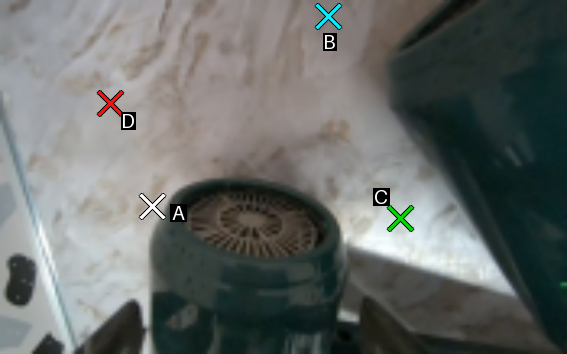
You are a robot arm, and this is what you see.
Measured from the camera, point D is 0.118m away.
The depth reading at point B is 0.103m.
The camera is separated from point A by 0.136m.
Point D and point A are 0.057m apart.
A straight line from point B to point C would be 0.092m long.
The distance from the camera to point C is 0.128m.
